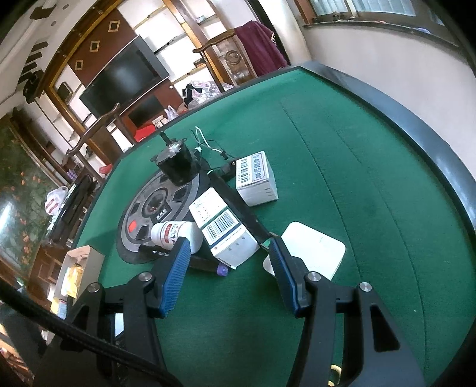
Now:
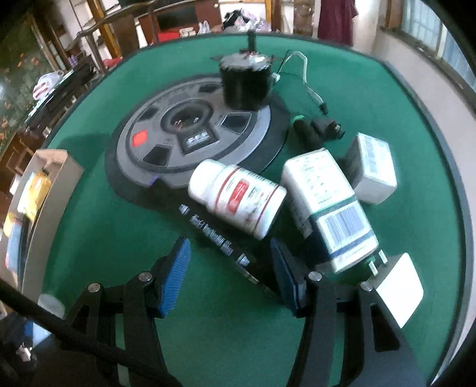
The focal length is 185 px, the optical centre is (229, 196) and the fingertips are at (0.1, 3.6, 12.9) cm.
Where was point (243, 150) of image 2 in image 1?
[184, 210]
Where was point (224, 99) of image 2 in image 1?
[171, 182]
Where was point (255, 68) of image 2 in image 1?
[171, 155]
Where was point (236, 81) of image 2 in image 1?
[168, 168]
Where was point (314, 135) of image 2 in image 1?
[219, 178]
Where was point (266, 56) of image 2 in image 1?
[179, 142]
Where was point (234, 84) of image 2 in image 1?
[169, 170]
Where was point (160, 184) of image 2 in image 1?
[143, 247]
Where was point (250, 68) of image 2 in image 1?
[168, 157]
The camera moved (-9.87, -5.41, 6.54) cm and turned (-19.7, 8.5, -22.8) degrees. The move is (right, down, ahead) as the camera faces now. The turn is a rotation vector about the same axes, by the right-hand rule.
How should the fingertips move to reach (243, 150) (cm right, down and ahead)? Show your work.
Match in image 1: (184, 210)
Lens distortion: small
With the camera's turn undone = (184, 210) rotated by (19.7, -8.5, 22.8) degrees = (162, 119)
Parallax in x = 162 − 243 = -81 px
Pixels from centre = 162 − 229 = -67 px
Depth = (focal length × move right − pixels from centre × move ahead) / parallax = (185 × (-9.87) − (-67) × 6.54) / (-81) = (-1825.95 − (-438.18)) / (-81) = -1387.77 / (-81) = 17.1 cm
Right of the camera = (x − centre x) × depth / focal length = (243 − 229) × 17.1 / 185 = 1.3 cm
Down from the camera = (y − centre y) × depth / focal length = (150 − 196) × 17.1 / 185 = -4.3 cm
Offset = (right, down, depth) − fingertips = (1.3, -4.3, 17.1) − (0.1, 3.6, 12.9) = (1.2, -7.9, 4.2) cm
Would closing now pinch that exact spot? no
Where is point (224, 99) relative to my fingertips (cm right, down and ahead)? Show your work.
Match in image 1: (171, 182)
Lens distortion: significant, but it mostly cancels in the depth
With the camera's turn undone = (171, 182) rotated by (19.7, -8.5, 22.8) degrees = (157, 79)
Parallax in x = 157 − 224 = -67 px
Pixels from centre = 157 − 229 = -72 px
Depth = (focal length × move right − pixels from centre × move ahead) / parallax = (185 × (-9.87) − (-72) × 6.54) / (-67) = (-1825.95 − (-470.88)) / (-67) = -1355.07 / (-67) = 20.2 cm
Right of the camera ≈ -0.7 cm
Down from the camera ≈ -11.8 cm
Offset = (right, down, depth) − fingertips = (-0.7, -11.8, 20.2) − (0.1, 3.6, 12.9) = (-0.8, -15.4, 7.3) cm
Would closing now pinch that exact spot? no
